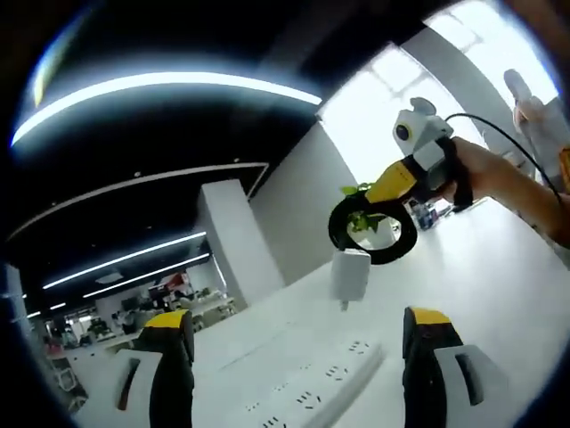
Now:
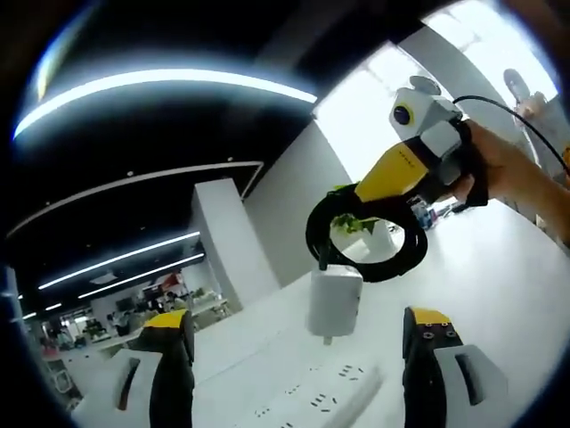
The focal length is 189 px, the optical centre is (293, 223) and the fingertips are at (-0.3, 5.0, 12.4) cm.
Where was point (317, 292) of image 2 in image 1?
[336, 267]
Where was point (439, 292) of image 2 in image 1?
[439, 285]
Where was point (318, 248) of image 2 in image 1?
[338, 236]
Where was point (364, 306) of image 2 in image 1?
[370, 290]
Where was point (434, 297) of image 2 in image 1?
[432, 288]
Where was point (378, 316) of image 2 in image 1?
[381, 303]
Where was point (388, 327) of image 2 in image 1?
[391, 314]
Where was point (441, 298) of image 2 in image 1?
[440, 291]
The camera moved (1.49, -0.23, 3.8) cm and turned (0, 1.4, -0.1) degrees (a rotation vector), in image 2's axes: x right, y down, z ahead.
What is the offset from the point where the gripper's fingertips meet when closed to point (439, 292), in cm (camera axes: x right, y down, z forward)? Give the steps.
Match in image 1: (439, 285)
Lens distortion: too large to triangulate
Depth ≈ 22.6 cm
Right of the camera ≈ 24.0 cm
Down from the camera ≈ 11.2 cm
From the fingertips = (right, down, depth) − fingertips = (24.0, 11.2, 22.6) − (-0.3, 5.0, 12.4) = (24.3, 6.2, 10.2) cm
Between the fingers? no
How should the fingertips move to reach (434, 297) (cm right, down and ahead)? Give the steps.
Match in image 1: (432, 288)
Lens distortion: too large to triangulate
Depth ≈ 22.4 cm
Right of the camera ≈ 22.6 cm
Down from the camera ≈ 11.8 cm
From the fingertips = (right, down, depth) − fingertips = (22.6, 11.8, 22.4) − (-0.3, 5.0, 12.4) = (22.9, 6.8, 10.0) cm
Between the fingers? no
